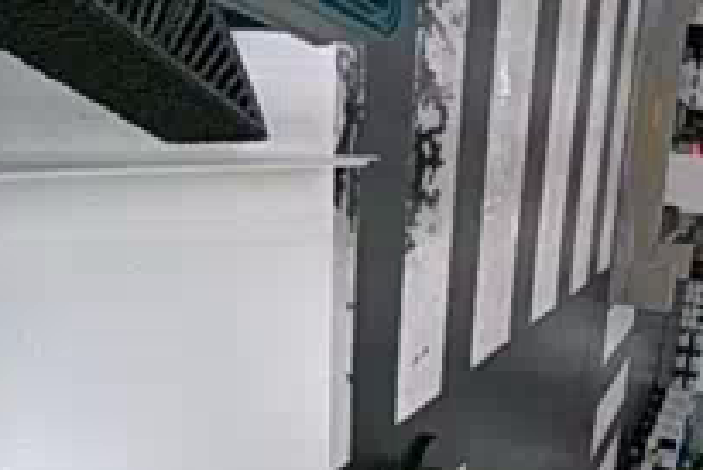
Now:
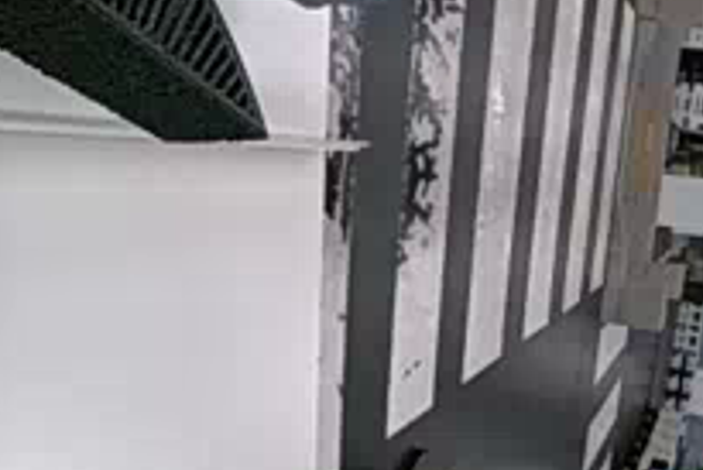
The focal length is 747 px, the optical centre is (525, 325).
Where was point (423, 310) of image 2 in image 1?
[431, 297]
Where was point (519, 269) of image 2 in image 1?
[526, 253]
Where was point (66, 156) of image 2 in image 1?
[76, 193]
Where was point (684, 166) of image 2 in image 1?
[691, 144]
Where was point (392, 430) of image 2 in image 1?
[401, 416]
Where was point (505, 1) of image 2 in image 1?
out of view
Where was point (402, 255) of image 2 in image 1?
[410, 242]
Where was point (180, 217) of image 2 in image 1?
[190, 244]
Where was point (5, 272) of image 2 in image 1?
[18, 314]
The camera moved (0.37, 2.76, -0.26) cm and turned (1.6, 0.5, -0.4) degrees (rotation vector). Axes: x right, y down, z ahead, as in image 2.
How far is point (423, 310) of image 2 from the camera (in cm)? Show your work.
Match in image 1: (431, 297)
Lens distortion: small
With the camera's turn undone = (431, 297) rotated by (-1.6, -0.5, 0.4) degrees = (425, 317)
Disparity in y = 317 - 310 = 7 px, too small to triangulate
Estimated depth ≈ 277.0 cm
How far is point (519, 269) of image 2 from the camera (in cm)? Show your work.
Match in image 1: (526, 253)
Lens distortion: small
With the camera's turn undone = (526, 253) rotated by (-1.6, -0.5, 0.4) degrees = (520, 274)
Disparity in y = 274 - 269 = 5 px, too small to triangulate
Estimated depth ≈ 388.0 cm
